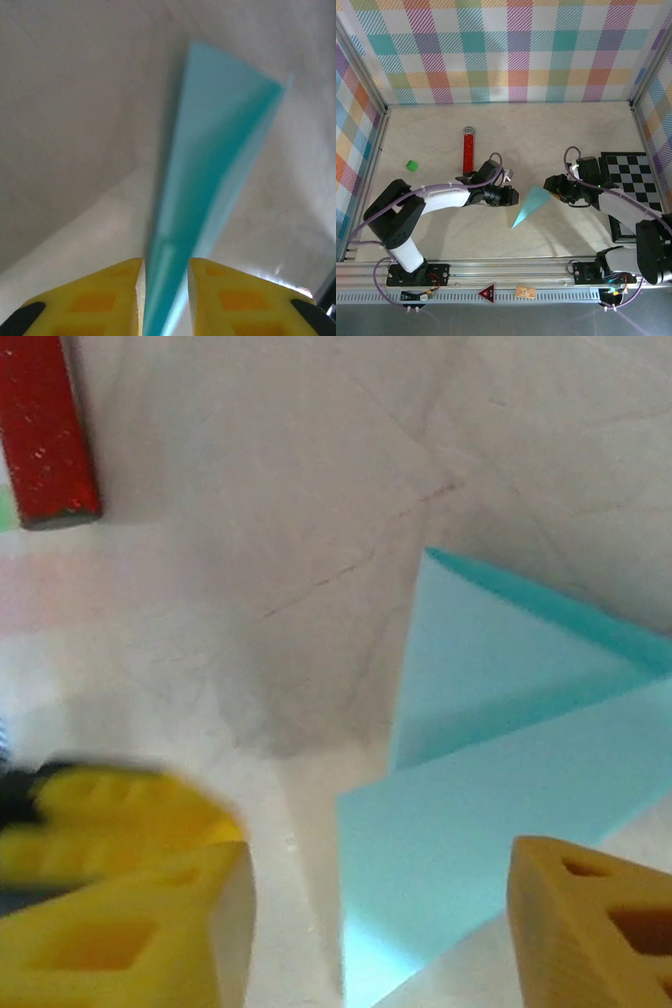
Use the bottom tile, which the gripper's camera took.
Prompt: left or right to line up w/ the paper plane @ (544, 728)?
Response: right

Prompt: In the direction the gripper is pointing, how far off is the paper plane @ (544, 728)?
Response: 4.9 cm

